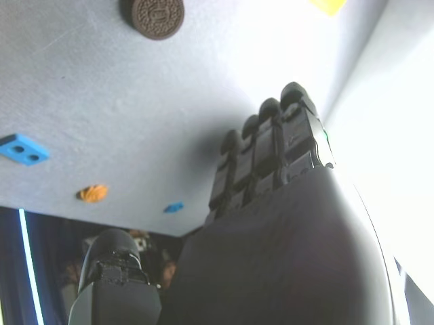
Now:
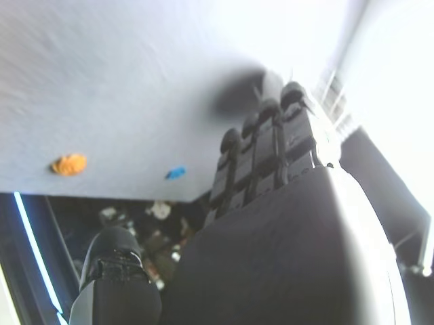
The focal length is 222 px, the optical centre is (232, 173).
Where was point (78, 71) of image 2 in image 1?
[128, 126]
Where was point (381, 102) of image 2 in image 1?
[359, 162]
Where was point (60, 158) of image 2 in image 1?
[88, 187]
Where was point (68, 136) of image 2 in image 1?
[101, 170]
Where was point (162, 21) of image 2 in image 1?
[194, 97]
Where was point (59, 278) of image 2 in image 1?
[48, 302]
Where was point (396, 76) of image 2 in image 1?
[370, 142]
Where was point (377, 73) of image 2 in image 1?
[355, 138]
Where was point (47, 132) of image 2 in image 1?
[88, 166]
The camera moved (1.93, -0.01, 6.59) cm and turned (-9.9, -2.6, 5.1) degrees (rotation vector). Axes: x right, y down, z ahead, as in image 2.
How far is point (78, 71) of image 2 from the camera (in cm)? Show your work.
In image 1: (128, 126)
Lens distortion: small
Without the rotation = (128, 126) rotated by (9.9, 2.6, -5.1) degrees = (130, 95)
Parallax in x = 130 − 78 = 52 px
Pixels from centre = 130 − 232 = -102 px
Depth = (focal length × move right − pixels from centre × move ahead) / parallax = (222 × 1.93 − (-102) × 6.59) / 52 = (428.46 − (-672.18)) / 52 = 1100.64 / 52 = 21.2 cm
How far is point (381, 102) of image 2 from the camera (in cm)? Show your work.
In image 1: (359, 162)
Lens distortion: small
Without the rotation = (359, 162) rotated by (9.9, 2.6, -5.1) degrees = (373, 109)
Parallax in x = 373 − 381 = -8 px, too small to triangulate
Depth ≈ 55.6 cm
